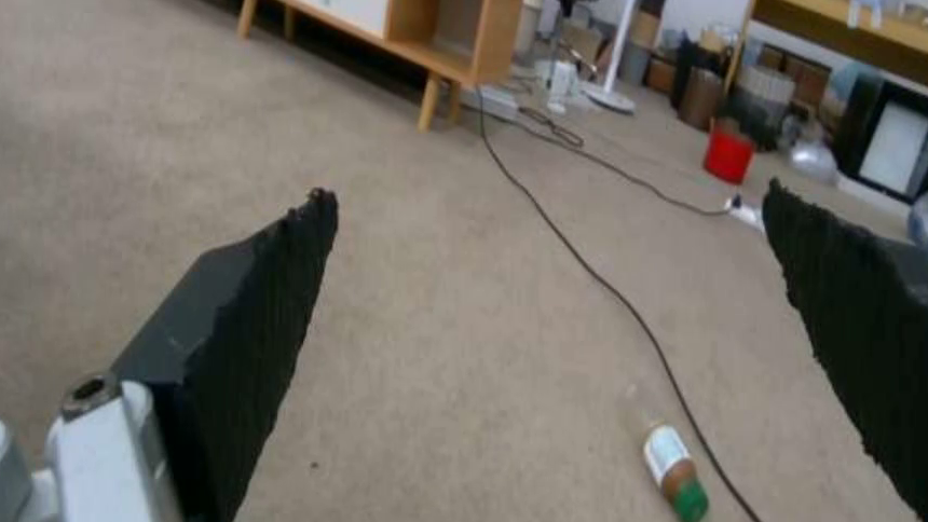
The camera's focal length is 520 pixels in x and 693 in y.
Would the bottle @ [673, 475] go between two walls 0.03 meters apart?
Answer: no
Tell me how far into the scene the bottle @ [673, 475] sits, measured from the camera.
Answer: 60.9 centimeters
